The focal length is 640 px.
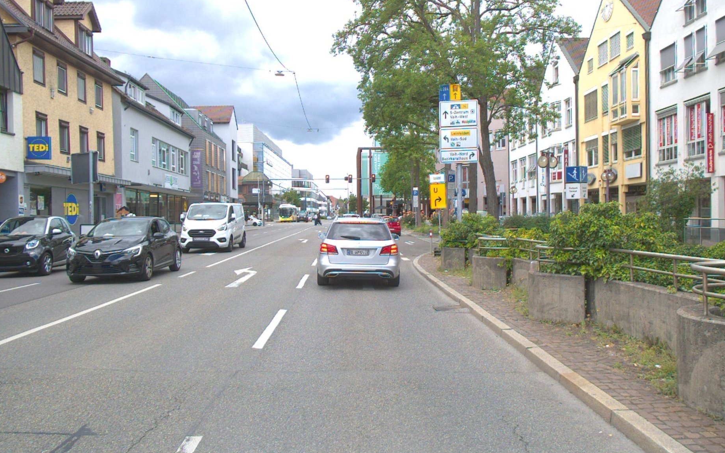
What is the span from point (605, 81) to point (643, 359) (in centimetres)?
4182

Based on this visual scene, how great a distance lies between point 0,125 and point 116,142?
13505 millimetres

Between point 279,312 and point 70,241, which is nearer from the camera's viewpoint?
point 279,312

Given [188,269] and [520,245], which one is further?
[188,269]

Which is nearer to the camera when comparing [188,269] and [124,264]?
[124,264]

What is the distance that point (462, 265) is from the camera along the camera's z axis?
664 inches

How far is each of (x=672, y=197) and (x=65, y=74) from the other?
28343 millimetres

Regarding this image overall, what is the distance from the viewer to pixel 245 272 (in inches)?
656

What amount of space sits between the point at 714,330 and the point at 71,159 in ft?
103

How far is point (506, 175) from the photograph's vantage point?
73.9 meters

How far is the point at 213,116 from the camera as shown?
242ft

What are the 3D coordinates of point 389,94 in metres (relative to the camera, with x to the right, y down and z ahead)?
(1.20, -5.56, 28.03)

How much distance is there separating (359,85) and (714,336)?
91.0 ft

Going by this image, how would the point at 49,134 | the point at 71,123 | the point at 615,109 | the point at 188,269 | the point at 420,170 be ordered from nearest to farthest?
the point at 188,269 → the point at 49,134 → the point at 71,123 → the point at 615,109 → the point at 420,170

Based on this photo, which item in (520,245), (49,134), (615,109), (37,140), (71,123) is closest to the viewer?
(520,245)

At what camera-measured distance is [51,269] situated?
17287 millimetres

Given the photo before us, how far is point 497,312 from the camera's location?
9.60m

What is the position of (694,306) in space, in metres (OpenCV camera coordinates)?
(2.75, 0.63, 5.24)

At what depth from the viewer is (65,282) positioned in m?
14.8

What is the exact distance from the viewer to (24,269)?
1704 cm

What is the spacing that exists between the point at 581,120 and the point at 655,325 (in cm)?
4482

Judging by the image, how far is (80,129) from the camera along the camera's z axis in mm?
32303

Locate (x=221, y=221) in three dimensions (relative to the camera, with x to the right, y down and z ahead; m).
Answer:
(-5.72, -0.20, 25.80)
